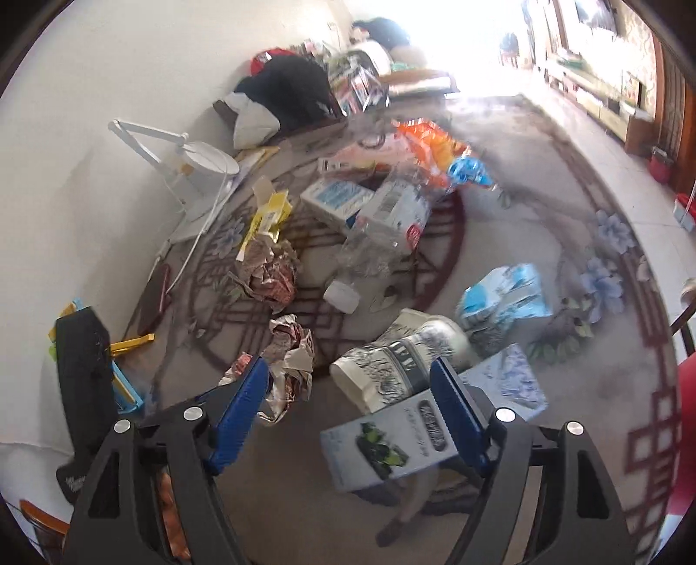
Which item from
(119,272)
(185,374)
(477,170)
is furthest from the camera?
(119,272)

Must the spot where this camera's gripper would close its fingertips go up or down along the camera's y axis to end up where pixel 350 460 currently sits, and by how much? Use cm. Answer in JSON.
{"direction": "down", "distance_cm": 7.3}

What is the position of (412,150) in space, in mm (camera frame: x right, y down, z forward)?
(83, -186, 305)

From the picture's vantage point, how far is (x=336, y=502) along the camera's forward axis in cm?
16.5

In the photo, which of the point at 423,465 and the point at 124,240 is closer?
the point at 423,465

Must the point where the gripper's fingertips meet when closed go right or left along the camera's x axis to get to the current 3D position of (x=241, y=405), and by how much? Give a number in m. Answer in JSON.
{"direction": "left", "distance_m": 0.039}

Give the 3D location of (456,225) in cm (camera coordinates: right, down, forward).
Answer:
(11.9, -7.5, 27.1)

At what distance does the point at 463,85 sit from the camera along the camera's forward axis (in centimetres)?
194.5

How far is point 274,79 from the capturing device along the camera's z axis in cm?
63.1

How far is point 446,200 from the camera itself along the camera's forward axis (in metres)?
0.297

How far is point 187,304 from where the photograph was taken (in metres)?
0.381

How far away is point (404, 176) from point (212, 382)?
1.025 ft

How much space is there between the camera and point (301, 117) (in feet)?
2.375

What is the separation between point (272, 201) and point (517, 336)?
33.1cm

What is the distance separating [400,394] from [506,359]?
0.244 feet

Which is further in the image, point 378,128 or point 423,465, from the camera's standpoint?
point 378,128

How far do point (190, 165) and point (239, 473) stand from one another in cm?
63.8

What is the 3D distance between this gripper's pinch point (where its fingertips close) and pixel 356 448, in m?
0.069

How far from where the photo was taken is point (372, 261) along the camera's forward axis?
238 mm

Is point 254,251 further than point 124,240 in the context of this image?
No

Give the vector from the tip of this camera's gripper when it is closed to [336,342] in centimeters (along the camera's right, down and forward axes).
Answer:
(-1.2, 0.9, 11.8)

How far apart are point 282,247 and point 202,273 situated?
220mm

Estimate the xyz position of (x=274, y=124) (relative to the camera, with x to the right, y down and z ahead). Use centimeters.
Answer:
(-21.8, -49.6, 65.3)

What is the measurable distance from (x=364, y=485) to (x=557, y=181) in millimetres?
394

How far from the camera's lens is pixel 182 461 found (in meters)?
0.049

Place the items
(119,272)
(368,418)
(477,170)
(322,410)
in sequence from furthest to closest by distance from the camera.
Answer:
(119,272) → (477,170) → (322,410) → (368,418)

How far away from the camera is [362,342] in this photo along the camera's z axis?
23.8 cm
